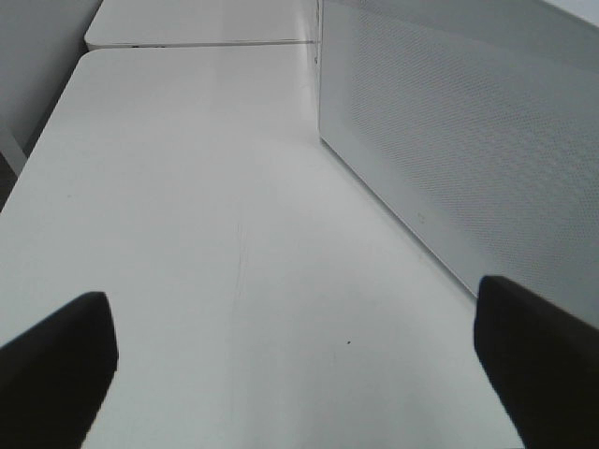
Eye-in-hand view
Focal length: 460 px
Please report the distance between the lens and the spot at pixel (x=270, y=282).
About 42.3 centimetres.
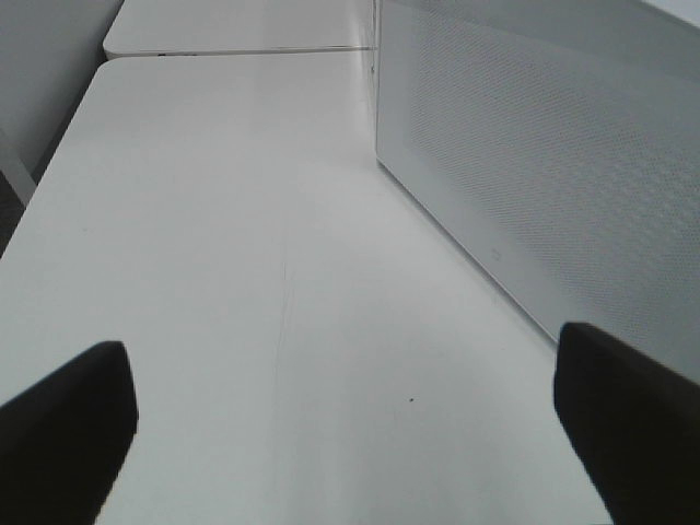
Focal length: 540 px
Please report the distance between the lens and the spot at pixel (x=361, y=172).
About 54.5 centimetres.
